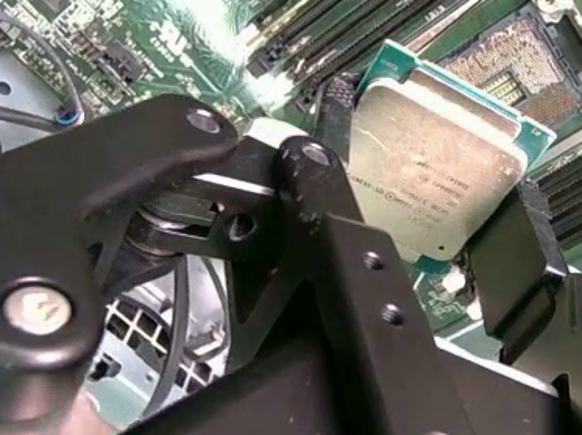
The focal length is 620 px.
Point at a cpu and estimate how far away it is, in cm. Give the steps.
Pixel: (439, 176)
Opposite edges: (351, 119), (498, 205)
Size in the image = √((498 - 351)² + (205 - 119)²) = 170 px
Real size ≈ 4.2 cm
Depth = focal length × real size / size in the image = 620 × 4.2 / 170 = 15.3 cm
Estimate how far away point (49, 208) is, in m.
0.07
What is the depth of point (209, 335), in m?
0.33
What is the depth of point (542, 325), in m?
0.12
